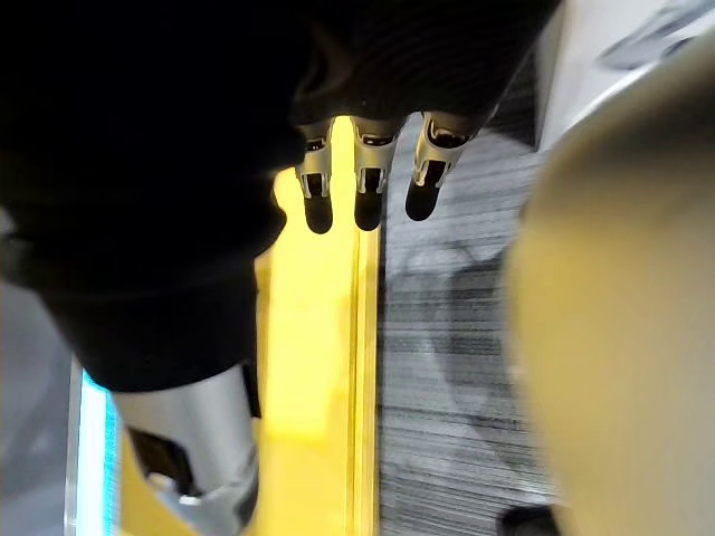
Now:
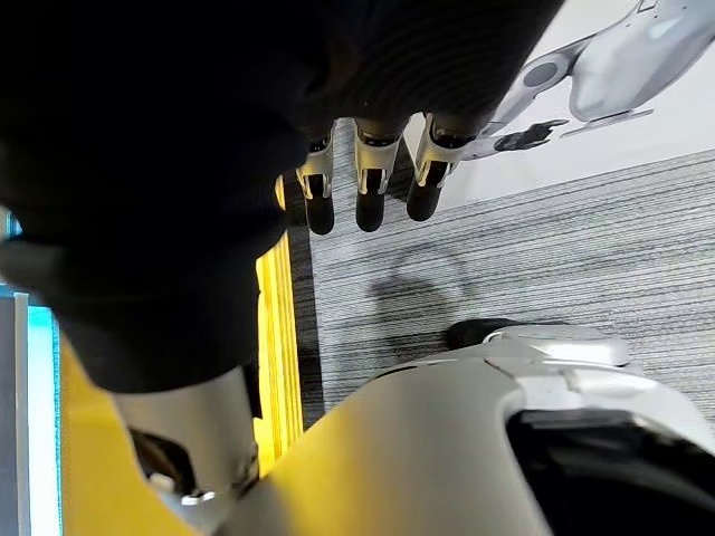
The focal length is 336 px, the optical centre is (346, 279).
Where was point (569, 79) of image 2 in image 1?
out of view
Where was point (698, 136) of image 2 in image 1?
out of view
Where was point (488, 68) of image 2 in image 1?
on the gripper
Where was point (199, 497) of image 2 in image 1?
on the gripper
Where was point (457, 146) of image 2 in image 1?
on the gripper
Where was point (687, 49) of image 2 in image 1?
out of view
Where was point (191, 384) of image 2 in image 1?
on the gripper
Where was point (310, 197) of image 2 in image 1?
on the gripper
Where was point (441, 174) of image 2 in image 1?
on the gripper
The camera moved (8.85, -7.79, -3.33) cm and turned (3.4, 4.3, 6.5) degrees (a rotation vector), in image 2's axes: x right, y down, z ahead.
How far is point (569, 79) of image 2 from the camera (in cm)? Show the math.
Same point in image 1: out of view, so can't triangulate
Depth ≈ 28.2 cm
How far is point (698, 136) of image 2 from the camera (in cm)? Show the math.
Same point in image 1: out of view, so can't triangulate
Depth ≈ 41.4 cm
